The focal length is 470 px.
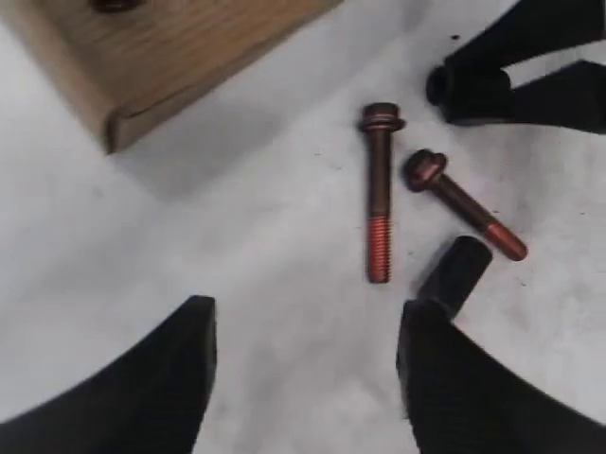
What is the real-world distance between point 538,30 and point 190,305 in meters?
0.155

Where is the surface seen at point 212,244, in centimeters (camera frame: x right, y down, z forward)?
(-3.4, 1.4, 17.6)

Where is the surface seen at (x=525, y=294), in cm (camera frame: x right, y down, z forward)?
(10.6, 4.2, 22.5)

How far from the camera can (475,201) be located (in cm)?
21.2

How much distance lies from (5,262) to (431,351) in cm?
13.5

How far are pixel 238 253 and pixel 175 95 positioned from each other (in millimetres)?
64

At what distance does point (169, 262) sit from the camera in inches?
6.68

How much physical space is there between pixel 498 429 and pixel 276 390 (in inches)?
4.84

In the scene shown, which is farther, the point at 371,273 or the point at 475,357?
the point at 371,273

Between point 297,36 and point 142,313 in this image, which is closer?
point 142,313

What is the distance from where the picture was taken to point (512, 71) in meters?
0.242

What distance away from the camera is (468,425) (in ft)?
0.253

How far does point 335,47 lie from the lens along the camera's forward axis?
0.207 metres

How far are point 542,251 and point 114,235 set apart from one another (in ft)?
0.645

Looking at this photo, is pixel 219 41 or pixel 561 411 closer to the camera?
pixel 561 411

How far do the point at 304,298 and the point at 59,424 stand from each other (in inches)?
4.99

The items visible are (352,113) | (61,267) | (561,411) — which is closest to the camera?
(561,411)

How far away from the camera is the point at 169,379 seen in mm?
83

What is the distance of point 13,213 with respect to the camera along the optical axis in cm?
15.5

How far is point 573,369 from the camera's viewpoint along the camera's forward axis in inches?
8.99

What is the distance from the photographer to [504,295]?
0.221 meters

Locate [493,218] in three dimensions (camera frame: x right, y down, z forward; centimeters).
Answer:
(8.7, 0.5, 21.5)

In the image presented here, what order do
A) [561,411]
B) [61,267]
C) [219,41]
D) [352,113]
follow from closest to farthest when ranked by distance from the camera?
[561,411]
[61,267]
[219,41]
[352,113]
